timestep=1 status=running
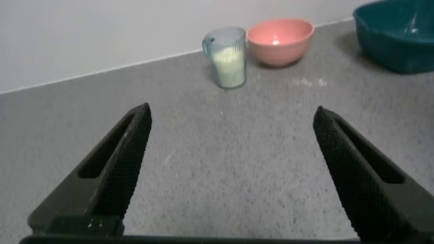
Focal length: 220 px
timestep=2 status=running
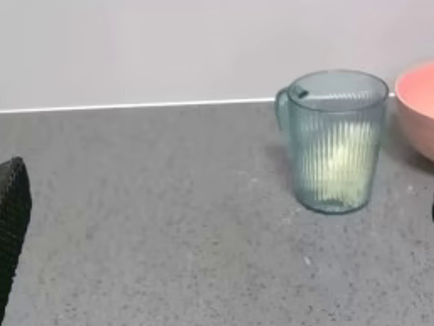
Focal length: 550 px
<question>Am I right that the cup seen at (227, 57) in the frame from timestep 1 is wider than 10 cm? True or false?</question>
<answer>false</answer>
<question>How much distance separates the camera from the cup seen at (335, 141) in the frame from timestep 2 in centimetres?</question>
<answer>I'd say 46.4 cm.</answer>
